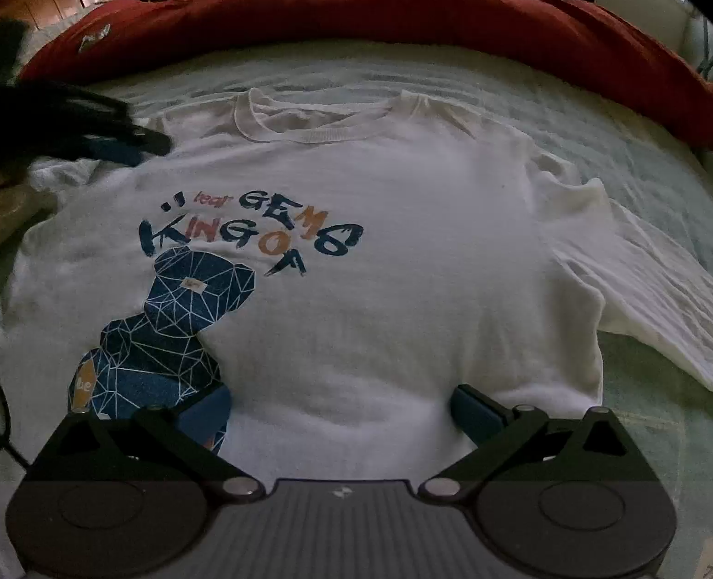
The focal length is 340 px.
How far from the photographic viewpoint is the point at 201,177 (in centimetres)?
22.8

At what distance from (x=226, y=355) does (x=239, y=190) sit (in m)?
0.120

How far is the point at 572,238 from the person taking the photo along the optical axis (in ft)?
0.622

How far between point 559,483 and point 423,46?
0.534 metres

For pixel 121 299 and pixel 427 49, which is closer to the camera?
pixel 121 299

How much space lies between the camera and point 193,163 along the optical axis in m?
0.240

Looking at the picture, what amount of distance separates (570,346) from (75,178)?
1.413ft

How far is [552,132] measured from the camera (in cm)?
27.6

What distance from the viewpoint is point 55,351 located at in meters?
0.147

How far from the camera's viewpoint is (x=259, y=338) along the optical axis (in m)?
0.153

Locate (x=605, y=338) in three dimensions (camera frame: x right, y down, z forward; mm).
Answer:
(143, 26, 155)

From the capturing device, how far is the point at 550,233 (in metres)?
0.190

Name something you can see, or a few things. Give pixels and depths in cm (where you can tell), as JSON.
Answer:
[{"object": "bed", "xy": [652, 406]}, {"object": "white shirt", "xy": [400, 291], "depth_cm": 16.6}]

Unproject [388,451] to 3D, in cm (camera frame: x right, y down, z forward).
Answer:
(1.4, 6.5, 12.6)

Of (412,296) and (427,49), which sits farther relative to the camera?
(427,49)

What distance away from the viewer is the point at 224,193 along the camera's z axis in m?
0.214

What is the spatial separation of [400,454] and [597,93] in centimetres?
58.7

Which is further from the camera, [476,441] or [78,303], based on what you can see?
[78,303]
